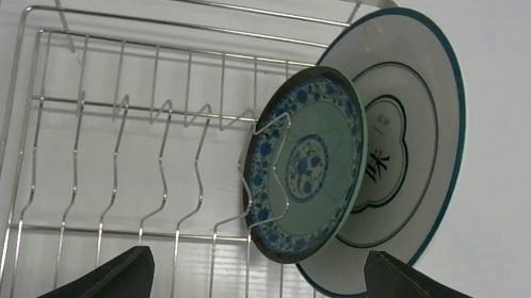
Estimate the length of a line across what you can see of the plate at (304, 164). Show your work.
Real span ≈ 14.6 cm
Edge pixels: (283, 262), (325, 67)
Apparent span = sqrt((325 - 283)^2 + (262 - 67)^2) = 199 px
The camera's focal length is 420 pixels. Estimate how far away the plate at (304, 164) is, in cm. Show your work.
Distance = focal length * real span / apparent span = 420 * 14.6 / 199 = 30.8 cm
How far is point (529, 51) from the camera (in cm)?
48.8
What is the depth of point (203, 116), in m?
0.368
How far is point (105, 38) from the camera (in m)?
0.385
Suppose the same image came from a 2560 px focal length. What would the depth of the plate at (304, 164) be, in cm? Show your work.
Distance = focal length * real span / apparent span = 2560 * 14.6 / 199 = 187.8 cm
